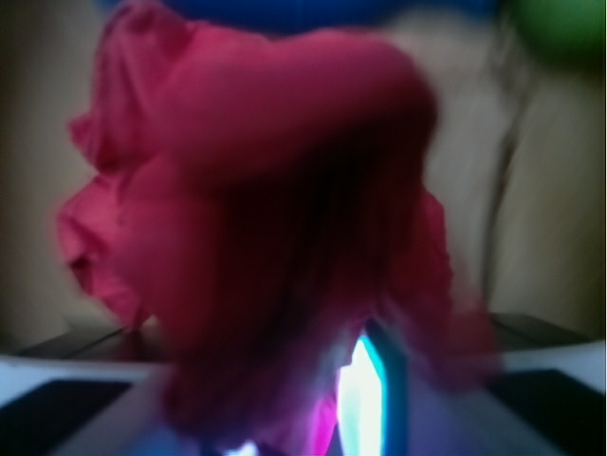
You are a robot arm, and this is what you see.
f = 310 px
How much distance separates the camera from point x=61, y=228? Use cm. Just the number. 10.3
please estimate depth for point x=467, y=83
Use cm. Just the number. 9.2
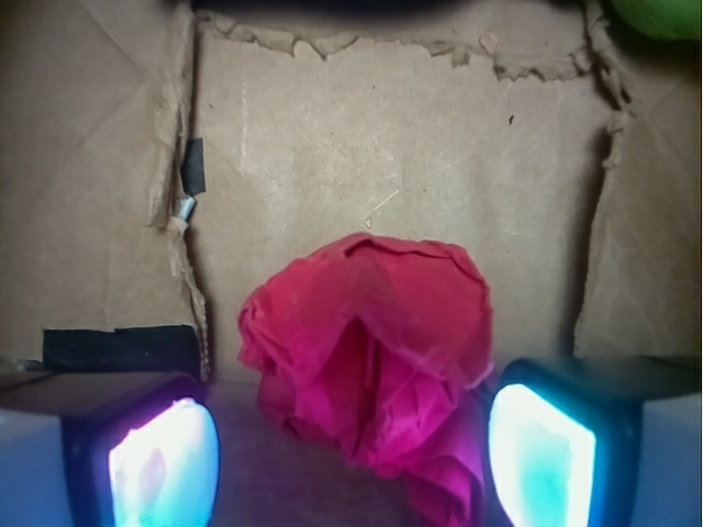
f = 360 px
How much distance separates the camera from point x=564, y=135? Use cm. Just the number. 8.7
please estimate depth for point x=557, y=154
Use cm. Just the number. 8.7
